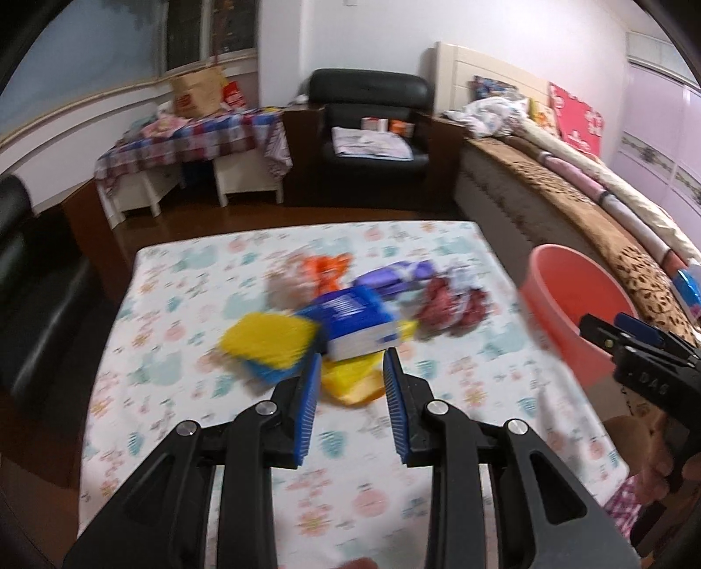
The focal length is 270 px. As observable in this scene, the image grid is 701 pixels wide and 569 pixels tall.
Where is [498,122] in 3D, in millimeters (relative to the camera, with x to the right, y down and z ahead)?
(790, -891, 1079)

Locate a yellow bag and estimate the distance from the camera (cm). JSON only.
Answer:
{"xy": [351, 381], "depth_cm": 19.6}

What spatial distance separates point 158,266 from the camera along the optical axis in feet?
0.975

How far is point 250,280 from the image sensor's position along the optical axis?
296 millimetres

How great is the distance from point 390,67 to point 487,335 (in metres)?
1.951

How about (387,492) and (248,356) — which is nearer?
(387,492)

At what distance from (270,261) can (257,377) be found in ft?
0.503

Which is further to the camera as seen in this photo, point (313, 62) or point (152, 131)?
point (313, 62)

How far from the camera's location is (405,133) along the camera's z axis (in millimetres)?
1418

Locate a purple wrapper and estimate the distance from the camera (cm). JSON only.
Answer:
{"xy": [397, 276], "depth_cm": 27.4}

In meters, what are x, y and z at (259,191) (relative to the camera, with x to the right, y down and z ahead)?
(-0.574, -0.607, 1.547)

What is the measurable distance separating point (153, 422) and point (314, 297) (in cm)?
19.6

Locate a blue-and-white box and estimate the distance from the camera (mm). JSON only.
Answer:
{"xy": [355, 324], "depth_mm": 192}

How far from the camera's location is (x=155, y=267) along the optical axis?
0.295m

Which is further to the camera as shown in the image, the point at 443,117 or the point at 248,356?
the point at 443,117

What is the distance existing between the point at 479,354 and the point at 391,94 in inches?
68.15

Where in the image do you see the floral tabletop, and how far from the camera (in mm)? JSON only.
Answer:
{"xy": [184, 333], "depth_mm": 237}

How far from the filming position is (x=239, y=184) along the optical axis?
4.461ft

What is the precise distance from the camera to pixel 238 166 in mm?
1264

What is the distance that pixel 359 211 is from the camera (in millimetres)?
1387

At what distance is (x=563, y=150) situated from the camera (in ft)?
2.613

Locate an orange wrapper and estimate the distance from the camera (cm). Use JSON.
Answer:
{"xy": [329, 272], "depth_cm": 25.8}
